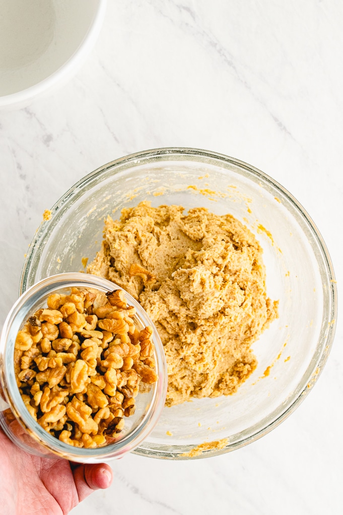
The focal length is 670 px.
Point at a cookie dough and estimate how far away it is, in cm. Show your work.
Location: (192, 291)
Opposite edges: (142, 203), (243, 381)
Size in pixels = sqrt((243 - 142)^2 + (381 - 203)^2) = 205 px
Physical size ≈ 15.9 cm
Distance = focal length * physical size / size in pixels = 670 * 15.9 / 205 = 52.0 cm
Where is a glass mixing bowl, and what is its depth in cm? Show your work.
Location: (283, 266)
Opposite edges: (123, 158), (298, 403)
Size in pixels = sqrt((298 - 123)^2 + (403 - 158)^2) = 301 px
Physical size ≈ 24.3 cm
Distance = focal length * physical size / size in pixels = 670 * 24.3 / 301 = 54.1 cm
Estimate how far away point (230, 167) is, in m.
0.531
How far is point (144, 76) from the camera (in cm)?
57.0
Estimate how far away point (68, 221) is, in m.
0.538
